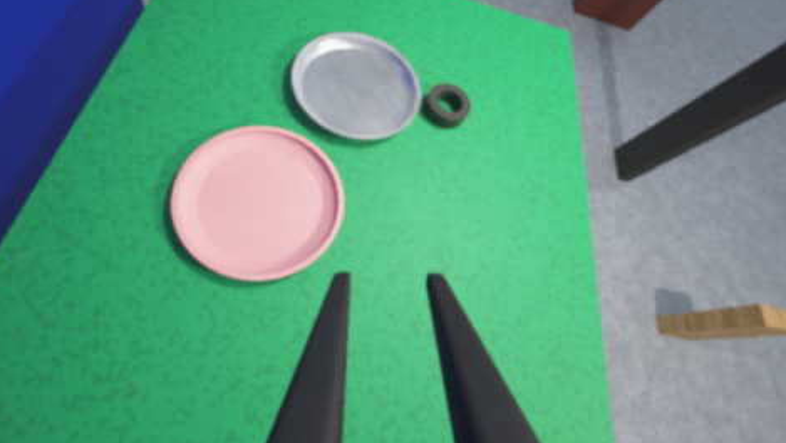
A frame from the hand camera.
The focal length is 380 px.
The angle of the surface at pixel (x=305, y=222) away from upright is 90°.
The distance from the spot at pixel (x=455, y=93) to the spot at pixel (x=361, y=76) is 0.115 meters.
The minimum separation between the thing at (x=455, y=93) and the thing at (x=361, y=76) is 0.008 meters.
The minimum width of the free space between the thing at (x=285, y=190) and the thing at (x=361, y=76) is 0.023 meters.
